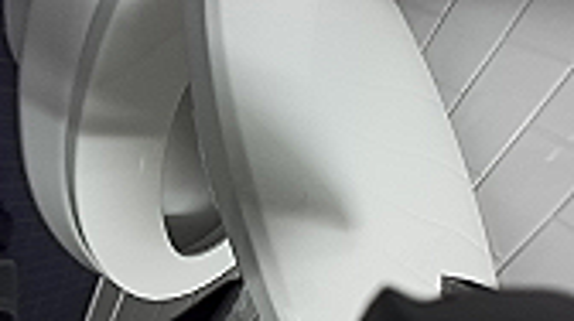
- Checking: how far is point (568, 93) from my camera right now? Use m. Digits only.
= 0.382
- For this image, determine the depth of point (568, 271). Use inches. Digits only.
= 15.5
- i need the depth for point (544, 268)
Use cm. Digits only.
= 40.3
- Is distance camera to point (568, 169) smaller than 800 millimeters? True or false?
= true
